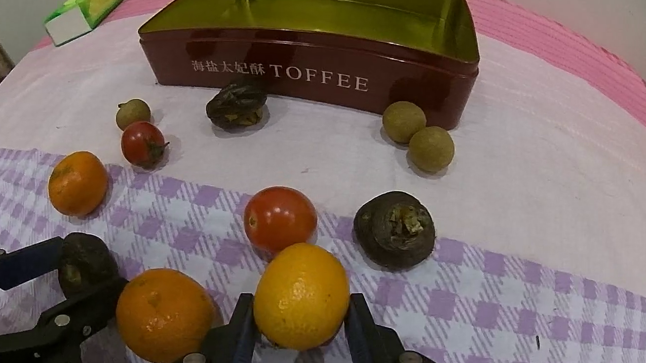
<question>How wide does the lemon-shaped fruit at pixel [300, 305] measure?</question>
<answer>0.033 m.</answer>
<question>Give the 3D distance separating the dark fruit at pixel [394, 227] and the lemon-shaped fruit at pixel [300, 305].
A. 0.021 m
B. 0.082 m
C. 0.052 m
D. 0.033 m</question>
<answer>C</answer>
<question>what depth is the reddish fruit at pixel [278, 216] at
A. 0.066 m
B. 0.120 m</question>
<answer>B</answer>
